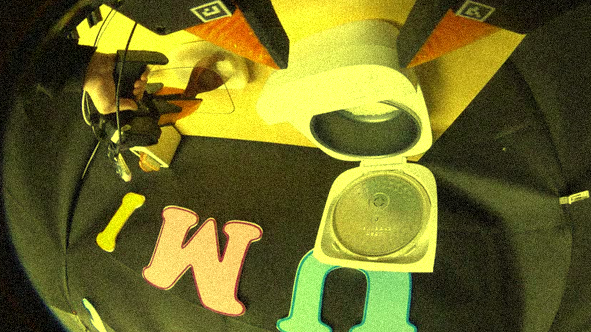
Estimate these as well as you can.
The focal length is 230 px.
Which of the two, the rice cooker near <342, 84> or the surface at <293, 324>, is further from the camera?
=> surface at <293, 324>
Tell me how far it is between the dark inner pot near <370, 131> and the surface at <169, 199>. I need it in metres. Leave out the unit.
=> 0.670
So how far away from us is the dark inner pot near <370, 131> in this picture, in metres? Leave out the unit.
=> 0.483
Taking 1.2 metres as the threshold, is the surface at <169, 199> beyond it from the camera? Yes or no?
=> No
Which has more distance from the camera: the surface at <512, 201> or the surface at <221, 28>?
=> surface at <512, 201>
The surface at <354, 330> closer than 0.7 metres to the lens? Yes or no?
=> Yes
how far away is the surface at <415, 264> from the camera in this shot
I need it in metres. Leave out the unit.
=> 0.304
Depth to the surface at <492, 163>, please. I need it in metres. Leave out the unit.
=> 0.528
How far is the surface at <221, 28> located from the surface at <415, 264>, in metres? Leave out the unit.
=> 0.411
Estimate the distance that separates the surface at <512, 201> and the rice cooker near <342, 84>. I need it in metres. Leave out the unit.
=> 0.653
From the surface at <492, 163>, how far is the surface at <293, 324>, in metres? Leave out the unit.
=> 0.787
